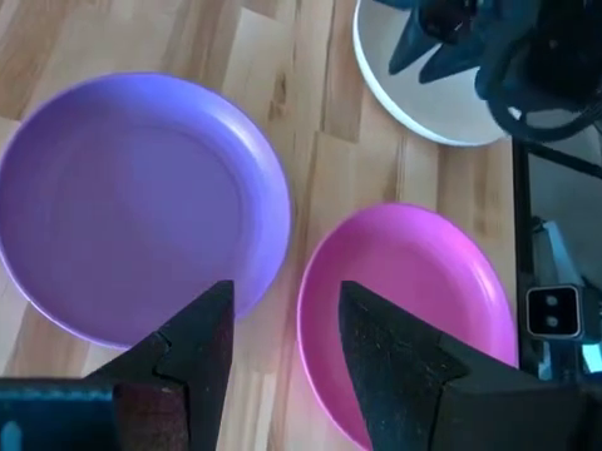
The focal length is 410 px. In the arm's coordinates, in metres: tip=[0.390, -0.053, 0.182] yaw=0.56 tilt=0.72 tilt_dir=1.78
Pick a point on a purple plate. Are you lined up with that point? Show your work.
Purple plate: pixel (142, 207)
Where the gripper would land if lowered vertically: (191, 340)
Error right in the picture ~ -0.042 m
Error up in the picture ~ 0.093 m
Picture right, in the arm's axes = (cos(yaw), sin(yaw)) = (cos(0.56), sin(0.56)) = (0.847, 0.531)
Picture up, in the arm's axes = (-sin(yaw), cos(yaw)) = (-0.531, 0.847)
Move = error right * picture right + error up * picture up = -0.042 * (0.847, 0.531) + 0.093 * (-0.531, 0.847) = (-0.085, 0.056) m
Goal = tip + move = (0.390, -0.053) + (-0.085, 0.056) = (0.305, 0.003) m
Length of the move = sqrt((-0.085)**2 + 0.056**2) = 0.102 m
Lined up (within 0.02 m)? 0.102 >= 0.02, so no
